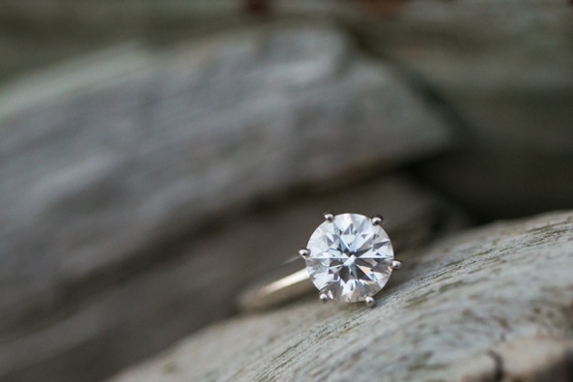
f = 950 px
I want to know how far the ring band is from the camera. Reply in plain English.
7.6 cm or so.

How much distance separates the camera from the spot at pixel column 123, row 97? Reply in plain English.
I'd say 9.3 cm.

Please report the distance between the lens and the spot at pixel column 421, row 166. Reply in plain English.
It's roughly 9.5 cm from the lens.

Estimate the distance between the camera and the spot at pixel column 131, row 252. Reply in plain English.
9.2 cm from the camera.

Quick one: depth of the spot at pixel column 87, row 179? Reply in plain English.
The depth is 9.1 cm.

